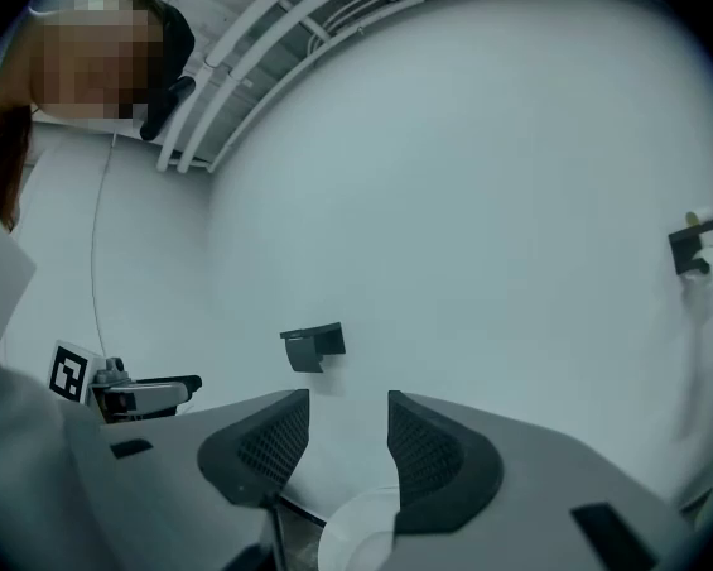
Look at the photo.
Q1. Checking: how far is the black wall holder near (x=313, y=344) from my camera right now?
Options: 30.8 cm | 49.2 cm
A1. 49.2 cm

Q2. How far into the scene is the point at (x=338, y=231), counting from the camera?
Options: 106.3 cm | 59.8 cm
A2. 59.8 cm

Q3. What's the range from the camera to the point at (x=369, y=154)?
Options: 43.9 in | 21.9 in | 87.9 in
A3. 21.9 in

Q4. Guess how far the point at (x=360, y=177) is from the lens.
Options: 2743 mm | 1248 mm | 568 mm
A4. 568 mm

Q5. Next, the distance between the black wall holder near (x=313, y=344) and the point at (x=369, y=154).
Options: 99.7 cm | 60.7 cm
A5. 60.7 cm

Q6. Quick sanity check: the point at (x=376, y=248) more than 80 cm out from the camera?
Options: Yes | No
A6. No

